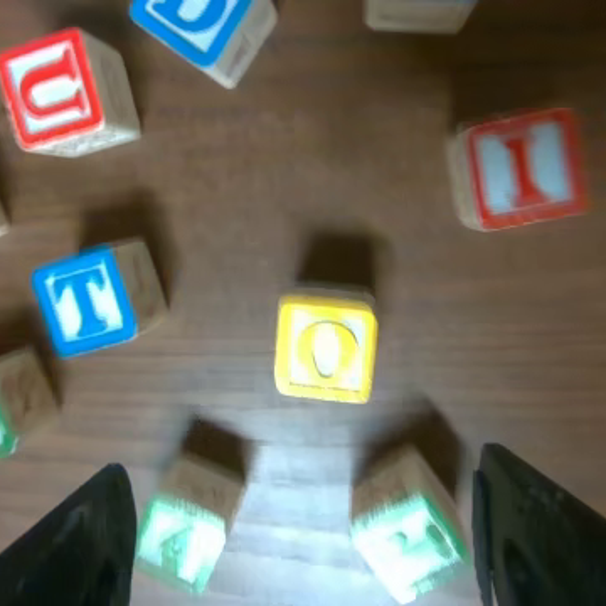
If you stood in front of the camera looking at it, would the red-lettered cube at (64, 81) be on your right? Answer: Yes
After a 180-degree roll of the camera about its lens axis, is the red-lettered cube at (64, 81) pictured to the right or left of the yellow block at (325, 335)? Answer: Right
